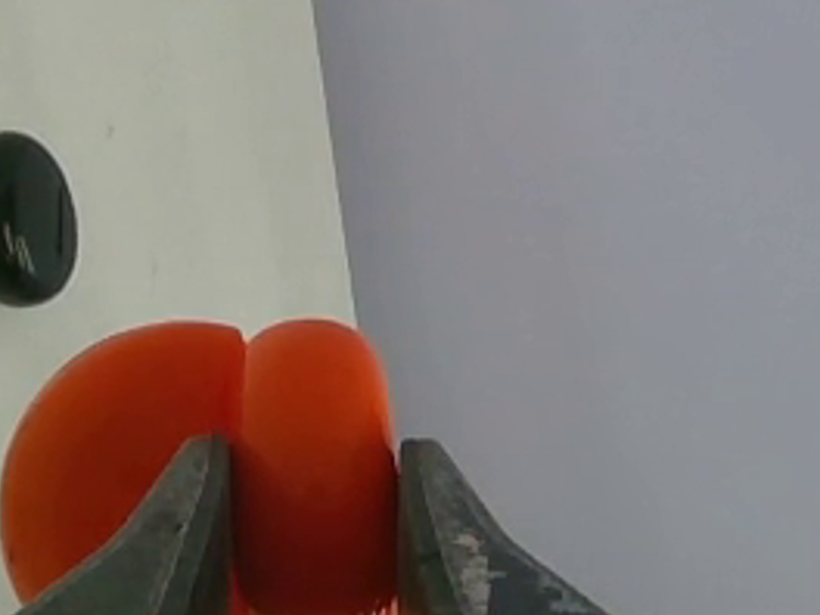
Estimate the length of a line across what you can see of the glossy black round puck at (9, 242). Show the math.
Real size ≈ 4.6 cm
Opposite edges: (9, 135), (9, 302)
Size in the image = 302 - 135 = 167 px
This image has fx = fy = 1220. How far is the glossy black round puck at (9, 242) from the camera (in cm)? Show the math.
Depth = focal length * real size / size in the image = 1220 * 4.6 / 167 = 33.6 cm
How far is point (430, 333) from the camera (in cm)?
88.4
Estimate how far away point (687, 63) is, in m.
0.831
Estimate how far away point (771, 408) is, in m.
0.836
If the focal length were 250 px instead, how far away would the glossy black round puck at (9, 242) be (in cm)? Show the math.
Depth = focal length * real size / size in the image = 250 * 4.6 / 167 = 6.9 cm
